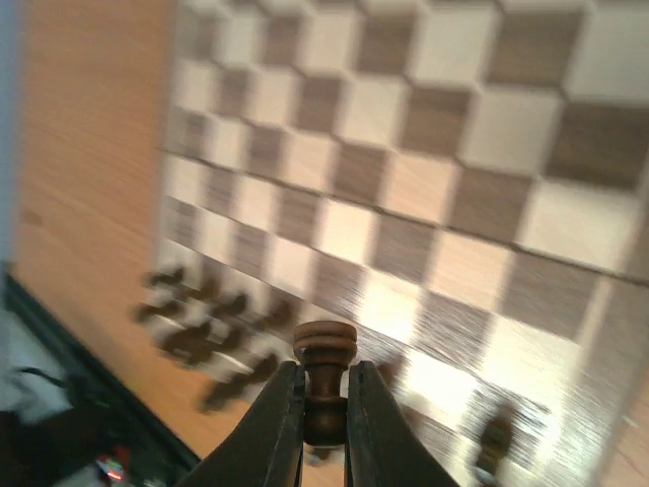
[request] How far away from the viewer does pixel [57, 364] sit?
[A] 46.1 cm
[B] 76.2 cm
[C] 16.9 cm
[D] 27.9 cm
[reply] [A]
[request] How far away from the viewer does pixel [128, 106] sit?
[A] 33.0 cm
[B] 15.7 cm
[reply] [A]
[request] How far away from the viewer does pixel [600, 92] sit?
[A] 8.8 cm
[B] 13.5 cm
[reply] [B]
[request] How far away from the viewer does pixel [571, 455] sit?
[A] 15.3 cm
[B] 8.2 cm
[C] 28.7 cm
[reply] [A]
[request] How far away from the viewer does pixel [83, 304] sit?
[A] 76.6 cm
[B] 258.5 cm
[C] 140.7 cm
[D] 41.7 cm
[reply] [D]
[request] How far away from the viewer does pixel [107, 165] sit?
[A] 25.6 cm
[B] 18.3 cm
[C] 35.8 cm
[D] 50.2 cm
[reply] [C]
[request] What distance separates pixel [600, 92] from pixel [57, 364]?
[A] 16.7 cm
[B] 55.9 cm
[C] 102.1 cm
[D] 30.6 cm
[reply] [B]
